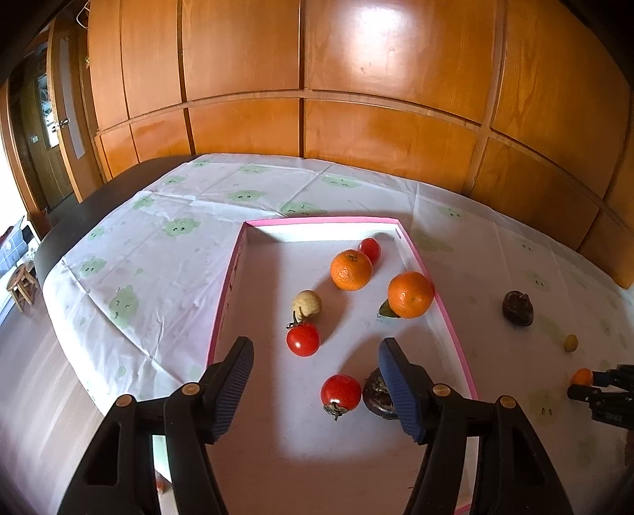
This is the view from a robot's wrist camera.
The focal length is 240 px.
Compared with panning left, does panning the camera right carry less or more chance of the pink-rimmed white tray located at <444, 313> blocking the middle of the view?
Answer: More
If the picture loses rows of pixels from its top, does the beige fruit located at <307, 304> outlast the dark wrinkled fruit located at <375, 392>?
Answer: No
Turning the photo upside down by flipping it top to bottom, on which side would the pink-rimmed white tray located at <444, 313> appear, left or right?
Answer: Right
